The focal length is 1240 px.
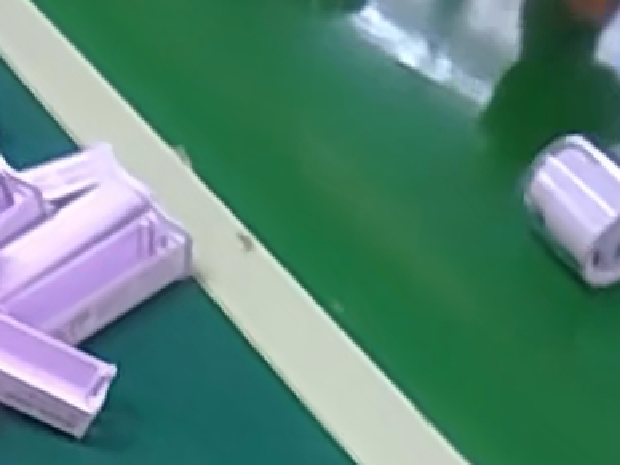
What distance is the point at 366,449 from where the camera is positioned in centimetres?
55.5

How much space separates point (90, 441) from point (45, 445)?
0.063ft

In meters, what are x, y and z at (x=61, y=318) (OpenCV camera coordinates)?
(-0.112, 0.039, 0.558)

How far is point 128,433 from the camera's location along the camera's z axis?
0.55 metres

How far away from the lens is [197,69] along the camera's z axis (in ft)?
6.17

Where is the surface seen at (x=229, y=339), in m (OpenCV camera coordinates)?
(-0.038, 0.050, 0.590)

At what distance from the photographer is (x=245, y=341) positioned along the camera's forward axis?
23.19 inches

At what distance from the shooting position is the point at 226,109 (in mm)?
1872

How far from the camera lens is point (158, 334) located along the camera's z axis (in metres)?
0.59

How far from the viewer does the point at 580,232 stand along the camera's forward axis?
2.052 feet

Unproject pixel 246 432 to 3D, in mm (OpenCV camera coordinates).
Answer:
(-28, 87, 553)

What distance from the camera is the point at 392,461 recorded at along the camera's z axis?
549mm

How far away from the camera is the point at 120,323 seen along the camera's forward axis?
1.929 feet

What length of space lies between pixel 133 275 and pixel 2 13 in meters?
0.26
